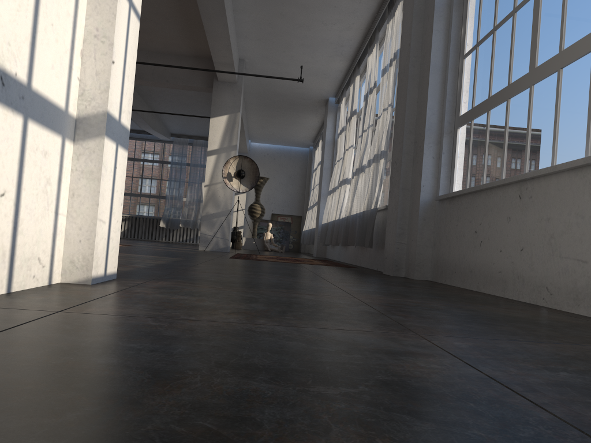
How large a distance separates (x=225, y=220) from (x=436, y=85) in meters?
6.08

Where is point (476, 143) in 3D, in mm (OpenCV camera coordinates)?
(1460, -820, 4690)

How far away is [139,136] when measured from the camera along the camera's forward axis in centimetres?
1893

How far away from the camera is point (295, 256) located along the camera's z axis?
37.9ft

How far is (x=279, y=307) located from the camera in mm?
2059

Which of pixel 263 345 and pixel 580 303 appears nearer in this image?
pixel 263 345

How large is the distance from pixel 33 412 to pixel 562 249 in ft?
9.69

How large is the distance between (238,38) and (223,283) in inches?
299

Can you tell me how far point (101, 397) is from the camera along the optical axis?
2.54 ft

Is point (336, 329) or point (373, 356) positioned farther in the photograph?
point (336, 329)

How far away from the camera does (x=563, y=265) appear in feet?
9.80

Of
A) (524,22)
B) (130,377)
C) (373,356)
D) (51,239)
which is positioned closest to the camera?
(130,377)

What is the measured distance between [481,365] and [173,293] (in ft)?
4.73

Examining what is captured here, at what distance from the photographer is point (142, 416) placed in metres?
0.71

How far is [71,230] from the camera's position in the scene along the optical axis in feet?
7.62

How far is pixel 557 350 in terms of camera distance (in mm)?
1548

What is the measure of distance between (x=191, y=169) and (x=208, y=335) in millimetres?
18217

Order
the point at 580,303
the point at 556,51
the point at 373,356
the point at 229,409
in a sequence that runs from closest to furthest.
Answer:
the point at 229,409, the point at 373,356, the point at 580,303, the point at 556,51

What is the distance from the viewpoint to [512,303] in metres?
3.17

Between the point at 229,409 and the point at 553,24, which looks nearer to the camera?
the point at 229,409

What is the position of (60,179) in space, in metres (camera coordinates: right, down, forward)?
(-1.12, -0.23, 2.22)

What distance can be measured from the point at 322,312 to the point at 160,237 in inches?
692

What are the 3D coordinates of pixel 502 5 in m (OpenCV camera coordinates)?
(1.59, -1.95, 4.37)
